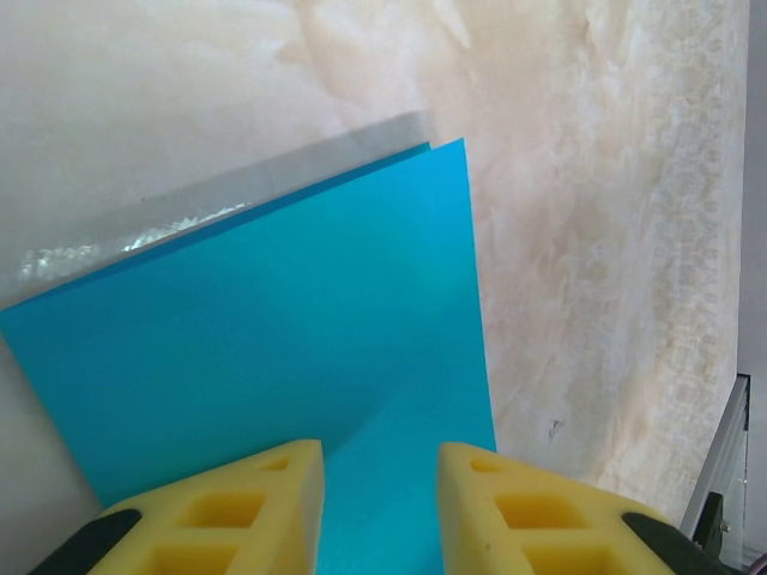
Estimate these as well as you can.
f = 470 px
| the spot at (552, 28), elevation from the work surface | 0 mm. |
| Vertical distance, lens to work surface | 75 mm. |
